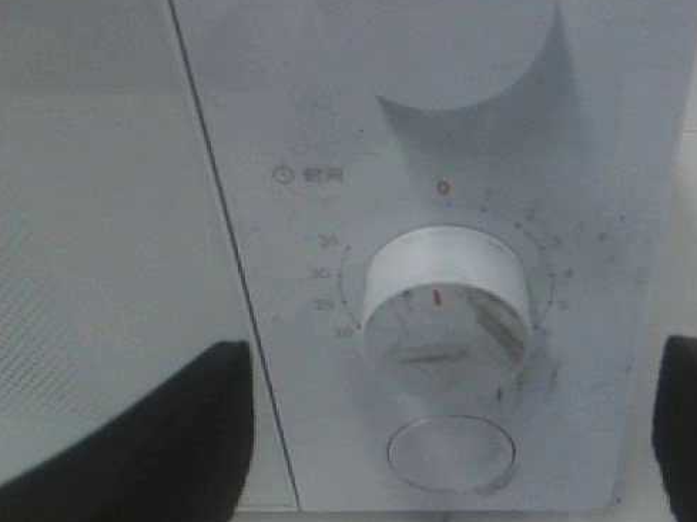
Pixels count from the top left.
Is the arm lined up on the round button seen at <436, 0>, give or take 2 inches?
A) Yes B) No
B) No
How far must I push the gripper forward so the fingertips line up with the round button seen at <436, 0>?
0.009 metres
